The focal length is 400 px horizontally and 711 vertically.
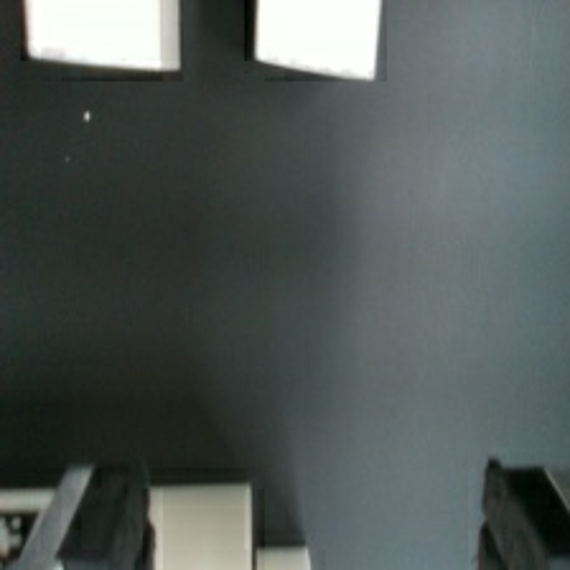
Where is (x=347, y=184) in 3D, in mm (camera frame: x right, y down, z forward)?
(20, -19, 140)

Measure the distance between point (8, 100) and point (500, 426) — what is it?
0.186 meters

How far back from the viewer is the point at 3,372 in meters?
0.136

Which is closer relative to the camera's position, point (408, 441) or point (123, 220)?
point (123, 220)

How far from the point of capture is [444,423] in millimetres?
158

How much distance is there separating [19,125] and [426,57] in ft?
0.432

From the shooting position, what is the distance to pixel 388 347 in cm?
15.0

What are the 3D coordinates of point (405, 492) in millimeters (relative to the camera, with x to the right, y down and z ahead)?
(46, 47, 160)

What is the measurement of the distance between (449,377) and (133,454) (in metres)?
0.119

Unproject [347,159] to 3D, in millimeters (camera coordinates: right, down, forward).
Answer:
(20, -24, 138)

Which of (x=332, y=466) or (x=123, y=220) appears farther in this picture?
(x=332, y=466)

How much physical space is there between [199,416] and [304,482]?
42 mm

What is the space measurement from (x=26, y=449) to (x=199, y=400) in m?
0.060

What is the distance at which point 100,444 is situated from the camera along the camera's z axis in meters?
0.144

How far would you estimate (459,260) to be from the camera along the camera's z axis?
0.148 m

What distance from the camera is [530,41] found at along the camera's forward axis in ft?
0.455

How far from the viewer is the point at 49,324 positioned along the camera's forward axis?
135mm

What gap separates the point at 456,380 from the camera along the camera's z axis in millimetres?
156

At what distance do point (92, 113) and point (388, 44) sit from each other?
9.6 cm

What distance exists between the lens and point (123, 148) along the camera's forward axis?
0.426 feet
